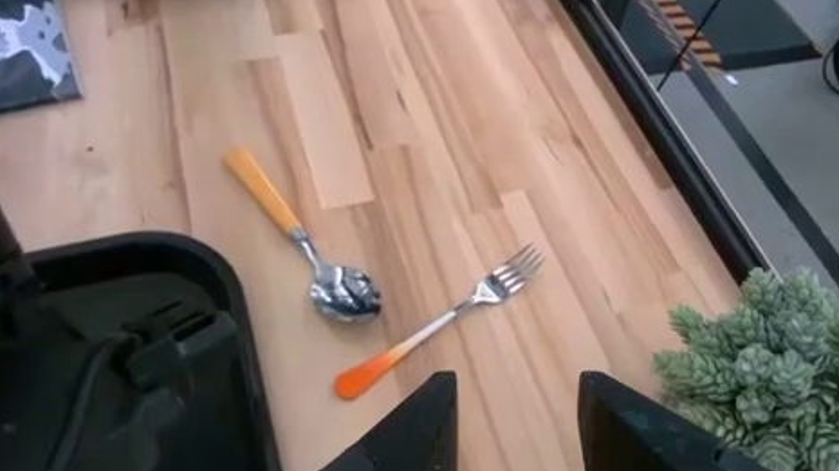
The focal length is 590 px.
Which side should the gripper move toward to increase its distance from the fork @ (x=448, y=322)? right
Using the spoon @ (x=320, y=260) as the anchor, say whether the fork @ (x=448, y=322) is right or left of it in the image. right
